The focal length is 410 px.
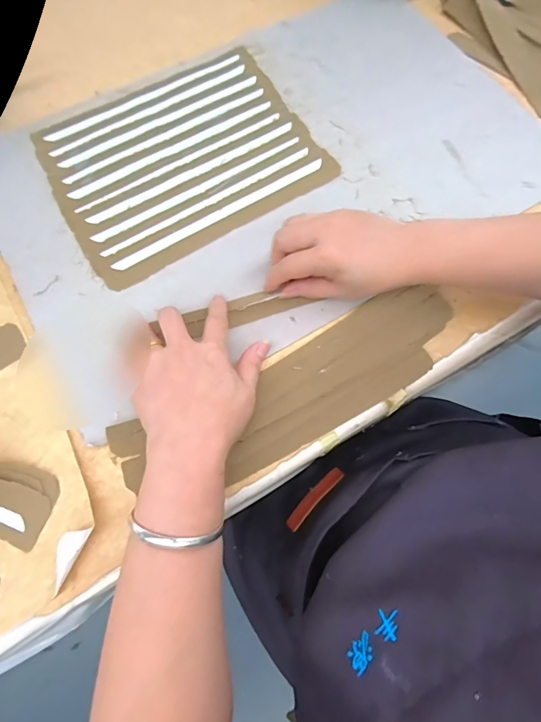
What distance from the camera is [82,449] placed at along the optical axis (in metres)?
0.333

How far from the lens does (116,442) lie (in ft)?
1.084

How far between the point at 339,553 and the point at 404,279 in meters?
0.211

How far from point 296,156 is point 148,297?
215 millimetres

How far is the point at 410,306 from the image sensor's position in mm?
368

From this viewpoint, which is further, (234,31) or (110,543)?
(234,31)

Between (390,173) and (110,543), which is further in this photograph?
(390,173)

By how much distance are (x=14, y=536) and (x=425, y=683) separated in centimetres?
28.9

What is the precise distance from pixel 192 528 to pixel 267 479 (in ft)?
0.306

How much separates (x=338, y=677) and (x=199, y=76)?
1.850 feet

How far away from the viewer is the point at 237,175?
0.427 m

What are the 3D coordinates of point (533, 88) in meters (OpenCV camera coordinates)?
(0.290, -0.300, 0.456)

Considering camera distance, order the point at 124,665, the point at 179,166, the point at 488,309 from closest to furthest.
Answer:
the point at 124,665
the point at 488,309
the point at 179,166

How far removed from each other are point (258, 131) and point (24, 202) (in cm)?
25.0

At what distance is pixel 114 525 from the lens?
0.315 metres

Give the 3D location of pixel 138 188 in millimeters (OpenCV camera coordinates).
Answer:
(-132, -172, 414)

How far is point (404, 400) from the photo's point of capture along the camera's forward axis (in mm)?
345

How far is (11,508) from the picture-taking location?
12.41 inches

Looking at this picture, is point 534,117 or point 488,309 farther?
point 534,117

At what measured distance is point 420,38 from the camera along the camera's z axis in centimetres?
48.8

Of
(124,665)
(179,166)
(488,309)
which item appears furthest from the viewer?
(179,166)

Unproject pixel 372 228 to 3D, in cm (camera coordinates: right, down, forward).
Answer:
(7.9, -10.3, 32.1)

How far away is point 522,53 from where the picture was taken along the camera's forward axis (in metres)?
0.469
